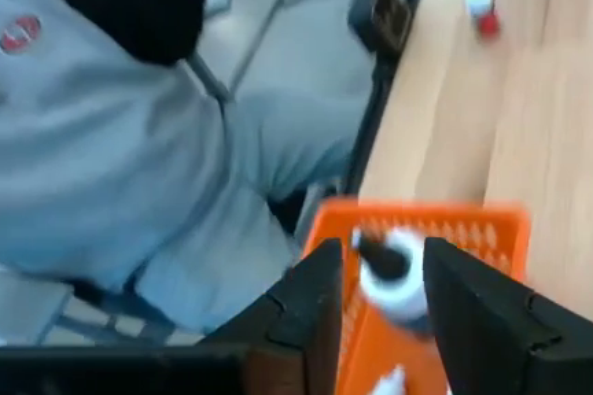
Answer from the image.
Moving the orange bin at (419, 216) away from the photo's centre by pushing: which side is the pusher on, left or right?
Left
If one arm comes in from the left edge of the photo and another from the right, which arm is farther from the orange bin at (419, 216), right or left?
Left
